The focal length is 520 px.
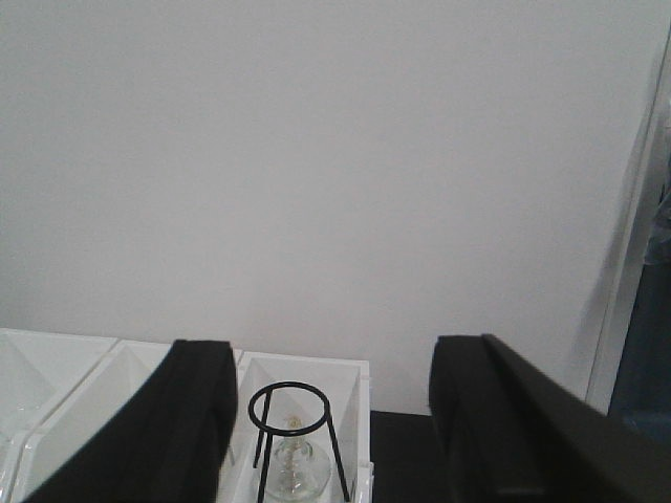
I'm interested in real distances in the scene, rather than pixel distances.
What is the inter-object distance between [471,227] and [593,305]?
18.8 centimetres

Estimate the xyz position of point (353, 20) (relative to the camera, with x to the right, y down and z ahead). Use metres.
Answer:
(0.023, -0.245, 0.587)

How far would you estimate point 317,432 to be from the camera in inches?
22.30

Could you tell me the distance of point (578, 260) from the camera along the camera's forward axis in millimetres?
644

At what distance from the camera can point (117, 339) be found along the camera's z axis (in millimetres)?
680

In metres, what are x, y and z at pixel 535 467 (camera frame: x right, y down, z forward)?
(0.029, 0.034, 0.076)

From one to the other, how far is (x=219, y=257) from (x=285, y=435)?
0.895 ft

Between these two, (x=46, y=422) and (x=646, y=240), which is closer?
(x=46, y=422)

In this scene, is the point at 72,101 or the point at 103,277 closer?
the point at 72,101

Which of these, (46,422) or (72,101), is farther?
(72,101)

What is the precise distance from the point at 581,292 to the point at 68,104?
683 mm

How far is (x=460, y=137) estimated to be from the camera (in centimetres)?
61.6

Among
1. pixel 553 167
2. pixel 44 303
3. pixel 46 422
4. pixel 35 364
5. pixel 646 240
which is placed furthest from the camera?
pixel 44 303

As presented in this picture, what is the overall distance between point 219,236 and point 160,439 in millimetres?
608

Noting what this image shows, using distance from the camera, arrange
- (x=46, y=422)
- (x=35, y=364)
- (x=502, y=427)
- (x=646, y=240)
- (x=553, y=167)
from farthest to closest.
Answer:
(x=35, y=364), (x=553, y=167), (x=646, y=240), (x=46, y=422), (x=502, y=427)

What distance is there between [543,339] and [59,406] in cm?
57.9

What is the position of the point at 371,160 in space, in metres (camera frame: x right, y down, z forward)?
(0.047, -0.091, 0.630)

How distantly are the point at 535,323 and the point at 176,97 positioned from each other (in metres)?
0.535

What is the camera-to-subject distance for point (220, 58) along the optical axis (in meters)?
0.609

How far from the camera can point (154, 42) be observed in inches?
24.02

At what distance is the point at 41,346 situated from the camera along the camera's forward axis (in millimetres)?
669

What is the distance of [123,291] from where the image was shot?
2.322 ft

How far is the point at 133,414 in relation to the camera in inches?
3.33
